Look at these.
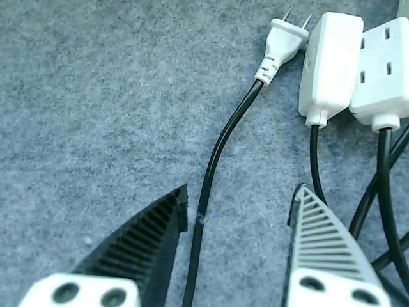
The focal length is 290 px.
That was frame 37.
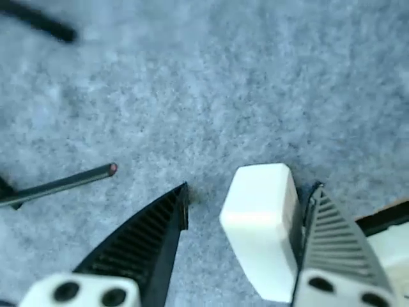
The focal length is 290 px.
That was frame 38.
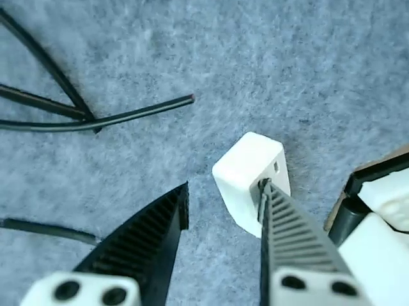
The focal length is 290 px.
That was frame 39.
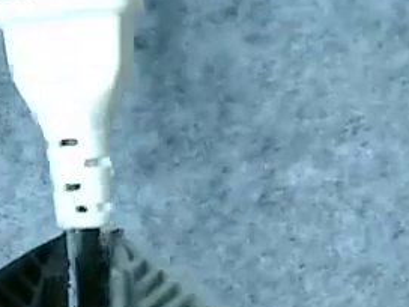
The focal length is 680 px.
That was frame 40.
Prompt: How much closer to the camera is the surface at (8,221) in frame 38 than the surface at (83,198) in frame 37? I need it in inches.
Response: 1.6 inches.

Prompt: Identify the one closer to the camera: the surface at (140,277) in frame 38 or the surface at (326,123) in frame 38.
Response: The surface at (140,277) in frame 38.

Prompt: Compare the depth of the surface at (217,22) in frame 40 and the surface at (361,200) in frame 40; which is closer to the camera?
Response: The surface at (217,22) in frame 40.

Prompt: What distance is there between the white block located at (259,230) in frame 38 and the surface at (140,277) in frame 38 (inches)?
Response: 1.5 inches.

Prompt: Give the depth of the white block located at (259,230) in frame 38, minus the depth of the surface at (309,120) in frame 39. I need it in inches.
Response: -1.9 inches.

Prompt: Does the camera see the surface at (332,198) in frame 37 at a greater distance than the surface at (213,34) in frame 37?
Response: No.

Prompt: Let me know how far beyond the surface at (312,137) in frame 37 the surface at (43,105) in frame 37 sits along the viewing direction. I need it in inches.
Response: 1.2 inches.

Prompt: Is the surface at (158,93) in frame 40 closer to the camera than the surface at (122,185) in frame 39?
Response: Yes.

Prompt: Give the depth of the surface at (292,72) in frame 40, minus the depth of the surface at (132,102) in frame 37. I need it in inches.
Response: -1.7 inches.

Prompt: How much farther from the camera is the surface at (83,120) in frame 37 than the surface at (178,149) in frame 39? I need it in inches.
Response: 1.0 inches.

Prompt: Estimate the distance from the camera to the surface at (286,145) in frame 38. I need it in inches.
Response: 4.3 inches.

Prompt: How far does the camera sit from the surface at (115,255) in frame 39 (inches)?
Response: 3.4 inches.

